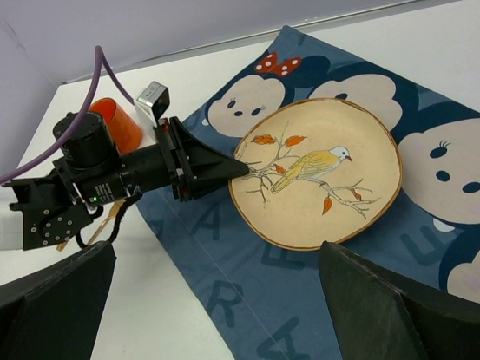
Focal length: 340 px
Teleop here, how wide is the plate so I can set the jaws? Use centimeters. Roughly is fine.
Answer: about 19 centimetres
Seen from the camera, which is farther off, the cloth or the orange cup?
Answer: the orange cup
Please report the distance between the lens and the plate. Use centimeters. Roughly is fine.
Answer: about 42 centimetres
